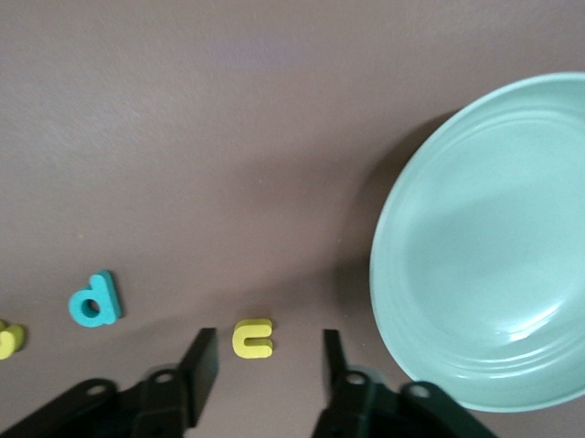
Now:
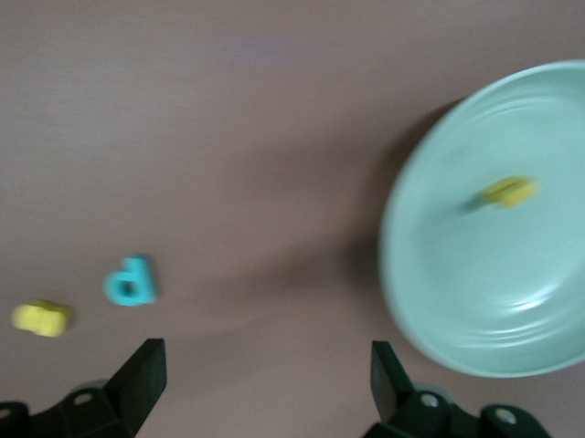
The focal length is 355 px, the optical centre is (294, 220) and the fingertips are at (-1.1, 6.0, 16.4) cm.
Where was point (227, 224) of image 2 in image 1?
[204, 239]
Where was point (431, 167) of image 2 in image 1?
[423, 182]
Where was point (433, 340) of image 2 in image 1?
[426, 370]
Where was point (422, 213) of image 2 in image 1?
[413, 231]
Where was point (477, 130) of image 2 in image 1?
[472, 144]
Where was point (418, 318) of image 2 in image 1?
[409, 347]
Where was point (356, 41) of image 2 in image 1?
[344, 46]
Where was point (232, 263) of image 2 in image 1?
[210, 282]
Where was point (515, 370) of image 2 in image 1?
[517, 405]
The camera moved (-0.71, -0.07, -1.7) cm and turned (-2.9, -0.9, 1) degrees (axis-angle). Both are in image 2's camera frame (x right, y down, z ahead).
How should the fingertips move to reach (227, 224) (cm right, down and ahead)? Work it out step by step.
Same point in image 1: (204, 239)
Lens distortion: small
With the camera's turn undone = (204, 239) rotated by (2.9, 0.9, -1) degrees = (210, 222)
Disparity in x = 210 - 227 = -17 px
Pixels from centre = 210 - 294 = -84 px
Depth = (focal length * move right - pixels from centre * move ahead) / disparity = (355 * (-0.71) - (-84) * (-1.7)) / (-17) = (-252.05 - 142.8) / (-17) = -394.85 / (-17) = 23.2 cm
Right of the camera = (x - centre x) * depth / focal length = (227 - 294) * 23.2 / 355 = -4.4 cm
Down from the camera = (y - centre y) * depth / focal length = (224 - 220) * 23.2 / 355 = 0.3 cm
Offset = (right, down, depth) - fingertips = (-4.4, 0.3, 23.2) - (-1.1, 6.0, 16.4) = (-3.3, -5.7, 6.8) cm
Between the fingers? no
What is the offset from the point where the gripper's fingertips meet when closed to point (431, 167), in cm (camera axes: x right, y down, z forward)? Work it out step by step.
Same point in image 1: (423, 182)
Lens distortion: small
With the camera's turn undone = (423, 182) rotated by (2.9, 0.9, -1) degrees = (429, 161)
Disparity in y = 161 - 167 = -6 px, too small to triangulate
Depth by eye ≈ 21.3 cm
Right of the camera = (x - centre x) * depth / focal length = (431 - 294) * 21.3 / 355 = 8.2 cm
Down from the camera = (y - centre y) * depth / focal length = (167 - 220) * 21.3 / 355 = -3.2 cm
Offset = (right, down, depth) - fingertips = (8.2, -3.2, 21.3) - (-1.1, 6.0, 16.4) = (9.3, -9.2, 4.9) cm
Between the fingers? no
